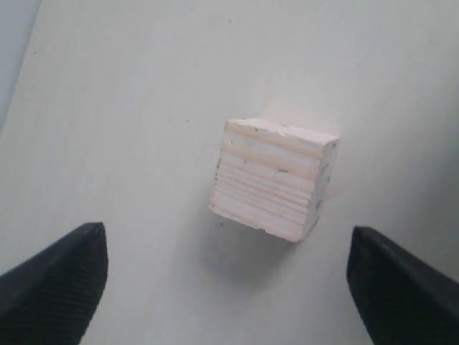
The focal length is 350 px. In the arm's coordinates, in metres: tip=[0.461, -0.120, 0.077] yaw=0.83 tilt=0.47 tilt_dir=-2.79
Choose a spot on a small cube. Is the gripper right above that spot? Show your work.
Small cube: pixel (275, 167)
Spot straight below the gripper: (276, 210)
Error right in the picture ≈ -0.001 m
Error up in the picture ≈ 0.020 m
Picture right, in the arm's axes = (cos(yaw), sin(yaw)) = (cos(0.83), sin(0.83)) = (0.675, 0.738)
Picture up, in the arm's axes = (-sin(yaw), cos(yaw)) = (-0.738, 0.675)
Move = error right · picture right + error up · picture up = -0.001 · (0.675, 0.738) + 0.020 · (-0.738, 0.675) = (-0.015, 0.013) m
Goal = tip + move = (0.461, -0.120) + (-0.015, 0.013) = (0.446, -0.107) m
Distance to move = √((-0.015)² + 0.013²) = 0.01985 m
Lined up (within 0.02 m)? 0.01985 < 0.02, so yes
